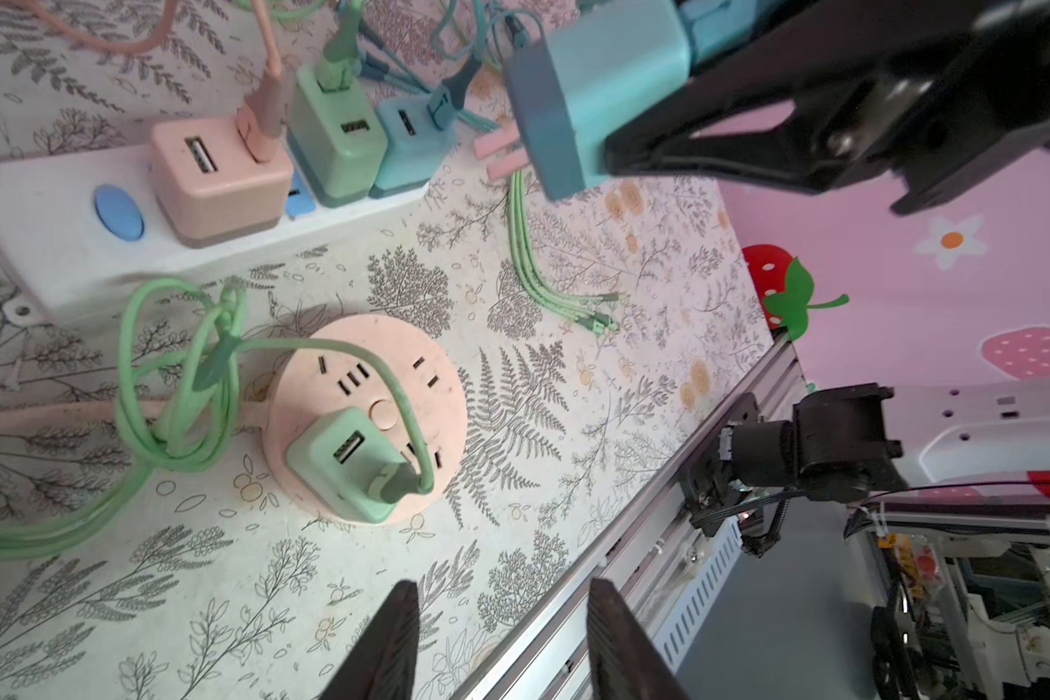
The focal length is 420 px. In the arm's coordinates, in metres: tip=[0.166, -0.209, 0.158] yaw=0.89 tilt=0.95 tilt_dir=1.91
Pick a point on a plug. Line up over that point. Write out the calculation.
Plug: pixel (345, 461)
Going straight down, the gripper lands at: (320, 548)
Offset right in the image ≈ -0.013 m, ignoring height (the point only appears right of the landing spot because of the viewpoint)
Offset up in the image ≈ 0.034 m
Image right, in the arm's axes = (cos(yaw), sin(yaw)) = (cos(0.89), sin(0.89)) = (0.629, 0.777)
Image up, in the arm's axes = (-sin(yaw), cos(yaw)) = (-0.777, 0.629)
Move = offset right * image right + offset up * image up = -0.013 * (0.629, 0.777) + 0.034 * (-0.777, 0.629) = (-0.035, 0.011) m
Target = tip + move = (0.166, -0.209) + (-0.035, 0.011) = (0.131, -0.198) m
Length of the move = sqrt((-0.035)^2 + 0.011^2) = 0.037 m
Lined up to begin with (within 0.02 m)? 0.037 >= 0.02, so no
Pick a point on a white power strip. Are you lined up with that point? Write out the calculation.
White power strip: pixel (75, 269)
Going straight down, the gripper lands at: (320, 548)
Offset right in the image ≈ -0.105 m
Offset up in the image ≈ 0.098 m
Image right, in the arm's axes = (cos(yaw), sin(yaw)) = (cos(0.89), sin(0.89)) = (0.629, 0.777)
Image up, in the arm's axes = (-sin(yaw), cos(yaw)) = (-0.777, 0.629)
Move = offset right * image right + offset up * image up = -0.105 * (0.629, 0.777) + 0.098 * (-0.777, 0.629) = (-0.142, -0.020) m
Target = tip + move = (0.166, -0.209) + (-0.142, -0.020) = (0.024, -0.229) m
Length of the move = sqrt((-0.142)^2 + (-0.020)^2) = 0.143 m
Lined up (within 0.02 m)? 0.143 >= 0.02, so no
